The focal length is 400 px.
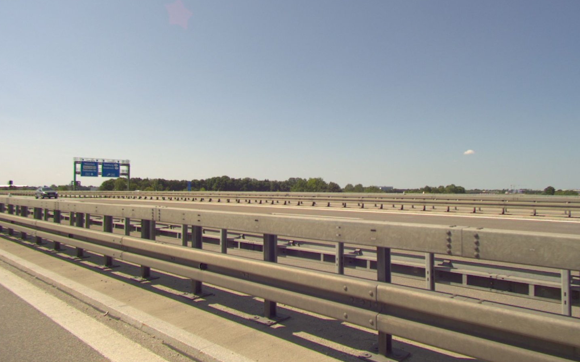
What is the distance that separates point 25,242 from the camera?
10019 millimetres

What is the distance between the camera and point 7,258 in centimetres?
783

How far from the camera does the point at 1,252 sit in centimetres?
863

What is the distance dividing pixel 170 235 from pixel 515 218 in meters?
15.2

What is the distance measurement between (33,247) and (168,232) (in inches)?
126

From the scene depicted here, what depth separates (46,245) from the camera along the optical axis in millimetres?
9490

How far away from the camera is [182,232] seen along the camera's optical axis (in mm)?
8408

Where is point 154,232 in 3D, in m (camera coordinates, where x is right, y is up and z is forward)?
(-3.06, -1.14, 9.19)

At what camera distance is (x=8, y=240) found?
416 inches

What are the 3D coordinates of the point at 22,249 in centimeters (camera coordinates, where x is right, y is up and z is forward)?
(-590, -147, 902)

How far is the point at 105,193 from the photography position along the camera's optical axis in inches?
2226

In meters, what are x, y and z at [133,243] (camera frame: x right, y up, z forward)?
(-4.80, -1.85, 12.45)

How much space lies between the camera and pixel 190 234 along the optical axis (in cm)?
822

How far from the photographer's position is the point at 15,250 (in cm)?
883
